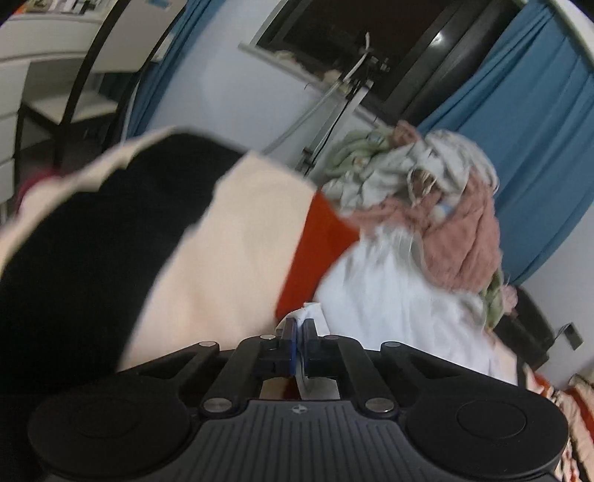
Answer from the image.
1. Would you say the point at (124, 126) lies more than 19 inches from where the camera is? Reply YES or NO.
YES.
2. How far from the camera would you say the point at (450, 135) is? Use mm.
Roughly 1011 millimetres.
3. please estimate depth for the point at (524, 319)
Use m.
Its depth is about 1.274 metres.
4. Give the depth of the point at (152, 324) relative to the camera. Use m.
Roughly 0.143 metres.
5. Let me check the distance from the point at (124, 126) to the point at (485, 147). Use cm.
Best guess: 189.6 centimetres.
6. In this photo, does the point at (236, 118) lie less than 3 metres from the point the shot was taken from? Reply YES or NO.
YES.
